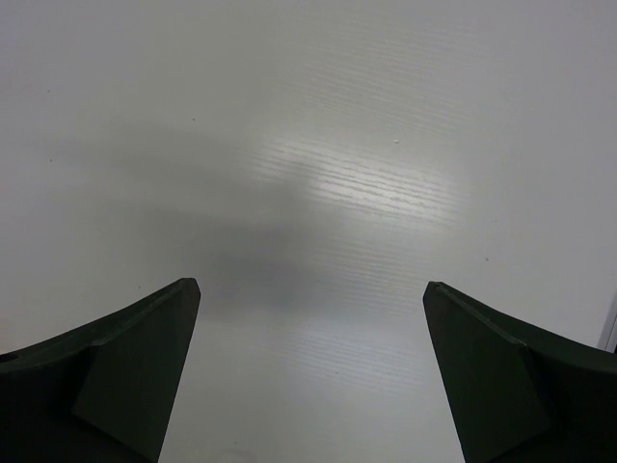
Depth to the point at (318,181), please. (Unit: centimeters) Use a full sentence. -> The point at (318,181) has a depth from the camera of 28.8 cm.
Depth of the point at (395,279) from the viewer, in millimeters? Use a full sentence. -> The distance between the lens and the point at (395,279) is 302 mm.
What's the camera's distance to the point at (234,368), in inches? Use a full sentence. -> From the lens, the point at (234,368) is about 12.1 in away.
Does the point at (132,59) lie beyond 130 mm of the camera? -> yep
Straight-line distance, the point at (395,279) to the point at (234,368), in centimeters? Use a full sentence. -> The point at (395,279) and the point at (234,368) are 14.9 cm apart.
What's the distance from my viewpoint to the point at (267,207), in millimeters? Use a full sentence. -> The z-distance from the camera to the point at (267,207) is 289 mm.
